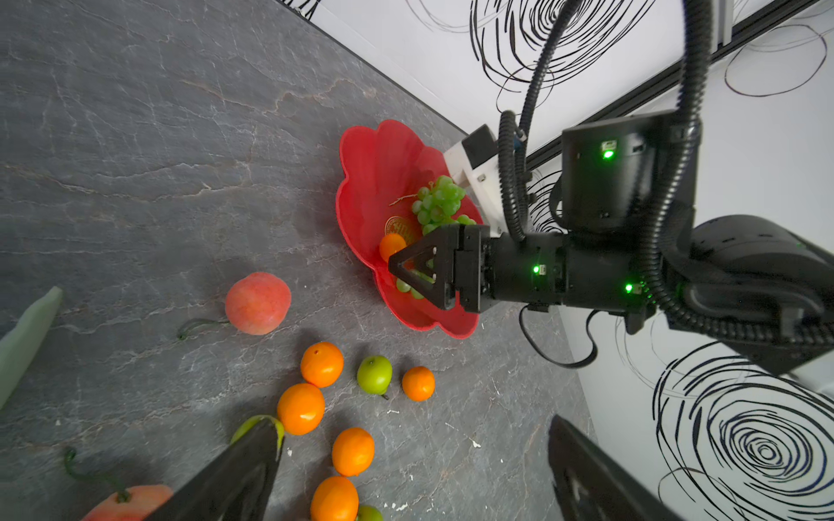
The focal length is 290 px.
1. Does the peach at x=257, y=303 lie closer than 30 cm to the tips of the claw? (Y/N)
Y
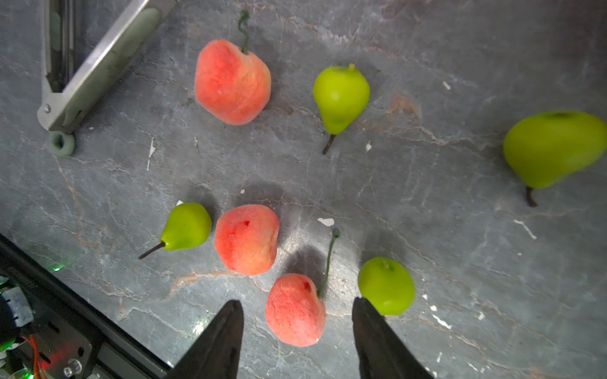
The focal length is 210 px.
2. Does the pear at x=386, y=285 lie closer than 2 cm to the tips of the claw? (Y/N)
N
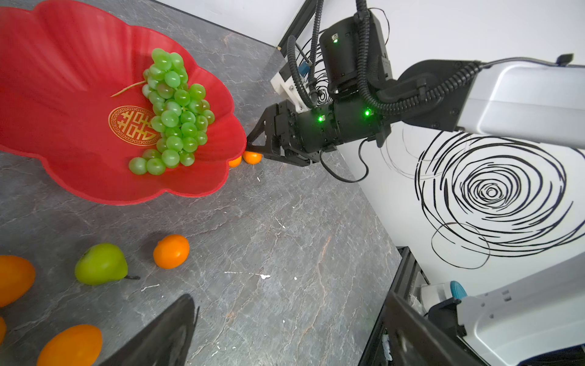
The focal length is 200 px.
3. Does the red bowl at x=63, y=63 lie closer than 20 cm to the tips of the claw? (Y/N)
N
